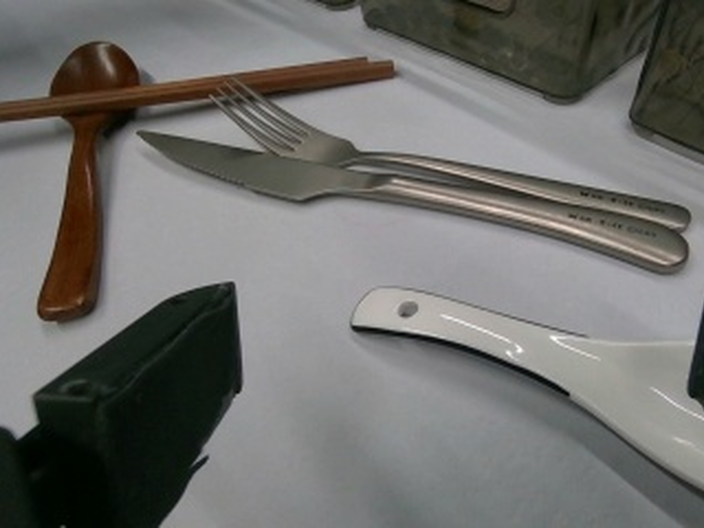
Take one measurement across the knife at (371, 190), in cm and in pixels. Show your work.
Actual size ≈ 21.6 cm
Opposite edges: (156, 148), (687, 252)
Size in pixels = √((687 - 156)² + (252 - 148)²) = 541 px
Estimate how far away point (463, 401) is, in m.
0.13
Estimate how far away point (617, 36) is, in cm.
21.0
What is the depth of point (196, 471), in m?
0.12
